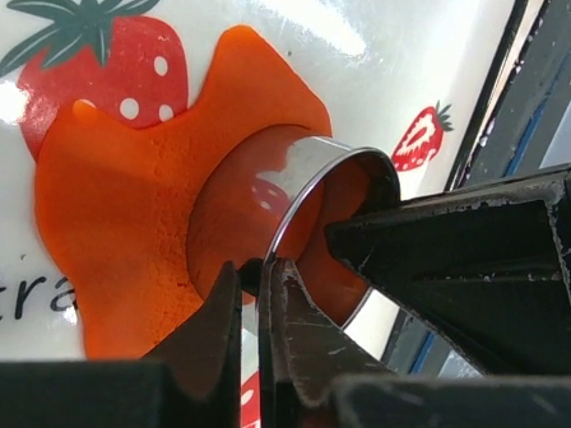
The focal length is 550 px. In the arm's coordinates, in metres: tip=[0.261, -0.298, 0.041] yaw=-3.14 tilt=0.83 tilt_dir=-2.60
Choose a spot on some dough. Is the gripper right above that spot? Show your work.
Dough: pixel (119, 226)
Going straight down, the gripper lands at: (217, 245)
Error right in the image ≈ -0.027 m
Error up in the image ≈ 0.014 m
Image right, in the arm's axes = (cos(yaw), sin(yaw)) = (cos(-3.14), sin(-3.14)) = (-1.000, -0.002)
Image up, in the arm's axes = (-sin(yaw), cos(yaw)) = (0.002, -1.000)
Move = error right × image right + error up × image up = -0.027 × (-1.000, -0.002) + 0.014 × (0.002, -1.000) = (0.027, -0.014) m
Goal = tip + move = (0.261, -0.298) + (0.027, -0.014) = (0.288, -0.312) m
Distance to move = √(0.027² + (-0.014)²) = 0.030 m
Lined up (within 0.02 m)? 0.030 ≥ 0.02, so no
